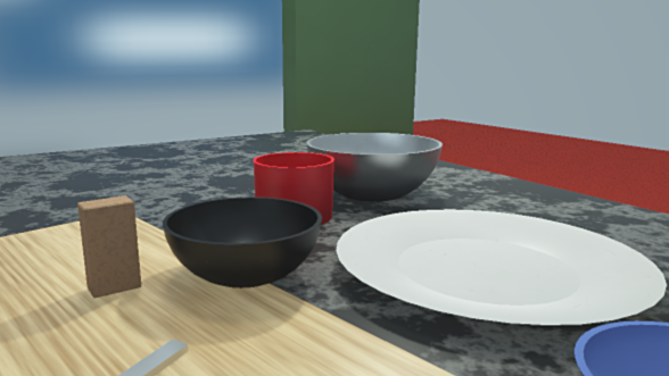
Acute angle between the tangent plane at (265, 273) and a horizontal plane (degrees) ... 55
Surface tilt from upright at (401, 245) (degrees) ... 71
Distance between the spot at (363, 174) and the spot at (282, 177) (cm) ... 9.9
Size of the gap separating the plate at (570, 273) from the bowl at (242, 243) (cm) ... 1.9
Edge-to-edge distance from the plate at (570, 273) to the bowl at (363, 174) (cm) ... 5.9
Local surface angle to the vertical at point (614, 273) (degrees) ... 78
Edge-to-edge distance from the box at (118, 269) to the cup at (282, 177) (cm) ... 15.4
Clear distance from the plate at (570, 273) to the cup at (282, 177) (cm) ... 5.3
